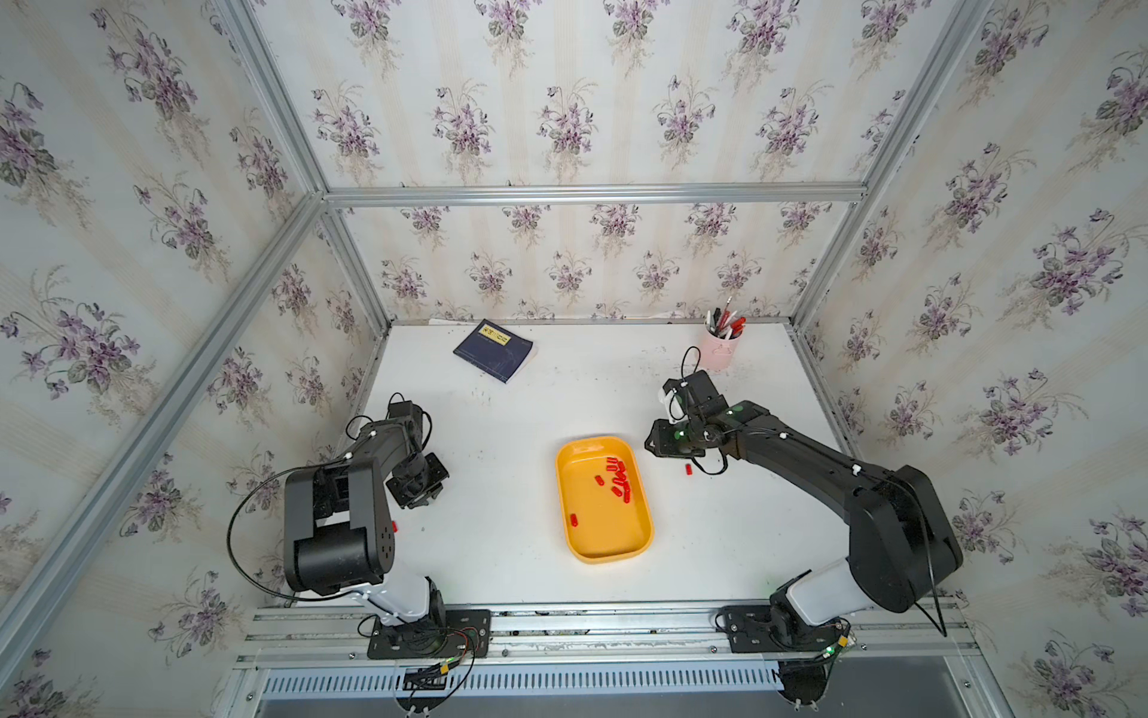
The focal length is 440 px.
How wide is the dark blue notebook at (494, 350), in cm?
12.8
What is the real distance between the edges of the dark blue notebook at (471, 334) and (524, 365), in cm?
18.2
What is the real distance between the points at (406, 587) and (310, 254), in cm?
80.7
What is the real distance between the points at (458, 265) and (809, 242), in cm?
88.7
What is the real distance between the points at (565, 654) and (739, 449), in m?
0.46
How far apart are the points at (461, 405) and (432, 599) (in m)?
0.48
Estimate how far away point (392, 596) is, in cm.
54.7
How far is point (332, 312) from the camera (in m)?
1.03
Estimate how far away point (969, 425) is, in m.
0.78
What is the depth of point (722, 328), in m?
1.09
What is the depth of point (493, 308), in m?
1.24
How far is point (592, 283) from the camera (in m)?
1.18
